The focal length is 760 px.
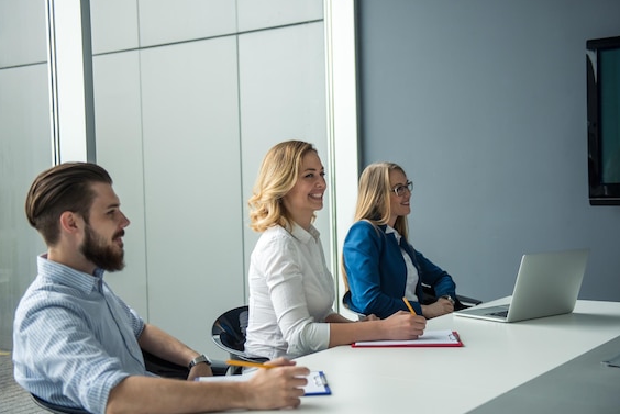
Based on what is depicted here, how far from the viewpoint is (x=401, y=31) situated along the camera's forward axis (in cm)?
484

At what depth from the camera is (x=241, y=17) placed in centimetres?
466

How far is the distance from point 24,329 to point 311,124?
344 centimetres

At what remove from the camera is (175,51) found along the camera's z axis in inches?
173

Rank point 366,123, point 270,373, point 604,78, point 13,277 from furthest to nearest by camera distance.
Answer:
point 366,123 > point 604,78 > point 13,277 > point 270,373

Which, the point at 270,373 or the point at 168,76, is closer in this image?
the point at 270,373

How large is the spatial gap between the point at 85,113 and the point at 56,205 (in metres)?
1.88

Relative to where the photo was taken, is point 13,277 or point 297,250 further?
point 13,277

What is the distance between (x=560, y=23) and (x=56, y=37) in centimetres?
270

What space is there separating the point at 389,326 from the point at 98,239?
92 centimetres

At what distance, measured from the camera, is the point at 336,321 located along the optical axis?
267 cm

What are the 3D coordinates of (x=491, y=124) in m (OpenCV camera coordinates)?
(1.09, -0.49, 4.52)

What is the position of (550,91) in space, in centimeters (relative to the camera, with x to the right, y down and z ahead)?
(137, -66, 431)

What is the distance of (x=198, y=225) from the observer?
4.49 meters

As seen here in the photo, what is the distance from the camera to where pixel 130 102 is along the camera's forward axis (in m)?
4.17

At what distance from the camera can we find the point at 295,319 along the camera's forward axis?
236 cm

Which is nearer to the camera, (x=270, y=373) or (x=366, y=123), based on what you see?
(x=270, y=373)

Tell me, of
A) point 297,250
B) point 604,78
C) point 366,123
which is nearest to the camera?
point 297,250

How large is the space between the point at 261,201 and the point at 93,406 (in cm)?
121

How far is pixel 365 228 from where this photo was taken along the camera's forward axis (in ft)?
10.7

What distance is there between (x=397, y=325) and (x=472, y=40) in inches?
109

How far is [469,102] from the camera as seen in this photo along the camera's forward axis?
459 centimetres

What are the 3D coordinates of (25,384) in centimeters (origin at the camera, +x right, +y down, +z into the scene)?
(-65, 41, 174)
